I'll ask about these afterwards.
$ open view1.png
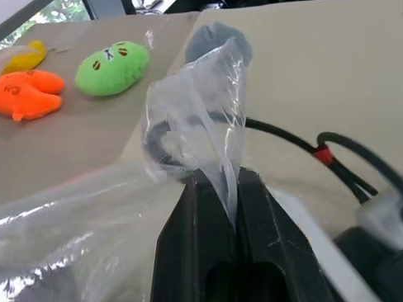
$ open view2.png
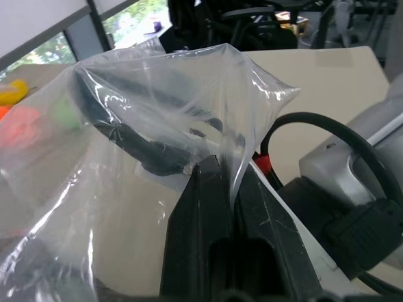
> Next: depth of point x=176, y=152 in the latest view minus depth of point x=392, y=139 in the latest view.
-0.036 m.
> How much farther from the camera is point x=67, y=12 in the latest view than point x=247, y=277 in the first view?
0.834 m.
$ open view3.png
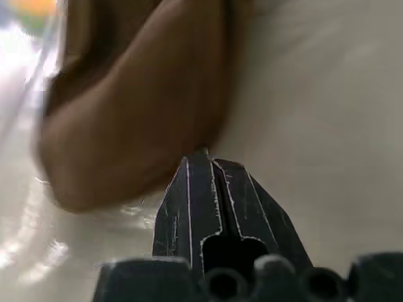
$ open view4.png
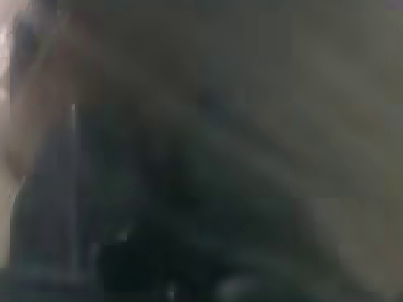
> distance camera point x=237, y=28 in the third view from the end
1.206 m.
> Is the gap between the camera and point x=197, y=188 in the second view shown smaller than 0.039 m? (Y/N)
N.
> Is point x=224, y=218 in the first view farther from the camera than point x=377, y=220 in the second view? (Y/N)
N.
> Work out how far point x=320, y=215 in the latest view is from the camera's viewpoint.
0.094 m.
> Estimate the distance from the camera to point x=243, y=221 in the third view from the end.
0.061 m.
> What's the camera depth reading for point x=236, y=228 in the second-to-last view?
0.066 m.
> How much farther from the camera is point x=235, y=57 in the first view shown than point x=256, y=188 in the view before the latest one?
0.040 m.
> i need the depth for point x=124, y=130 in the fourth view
0.093 m.
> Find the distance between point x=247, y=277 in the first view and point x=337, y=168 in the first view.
0.161 m.
